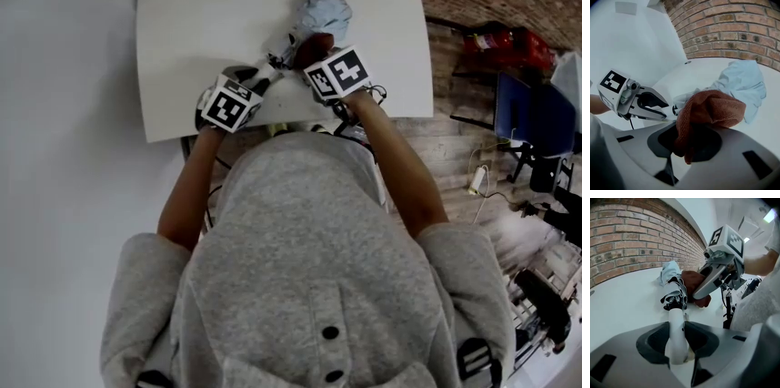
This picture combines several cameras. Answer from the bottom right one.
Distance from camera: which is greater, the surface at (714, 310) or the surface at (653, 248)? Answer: I think the surface at (653, 248).
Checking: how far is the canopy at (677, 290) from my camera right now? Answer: It's about 4.9 inches away.
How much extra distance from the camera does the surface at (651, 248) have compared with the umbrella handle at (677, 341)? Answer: Roughly 11.1 inches.
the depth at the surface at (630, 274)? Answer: About 11.1 inches from the camera.
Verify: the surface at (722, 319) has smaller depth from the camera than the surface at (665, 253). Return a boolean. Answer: True
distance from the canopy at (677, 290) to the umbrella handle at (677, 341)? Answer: It's about 3.9 inches.
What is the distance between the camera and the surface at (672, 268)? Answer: Its depth is about 7.3 inches.
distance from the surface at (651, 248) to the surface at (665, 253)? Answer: ~7.1 inches
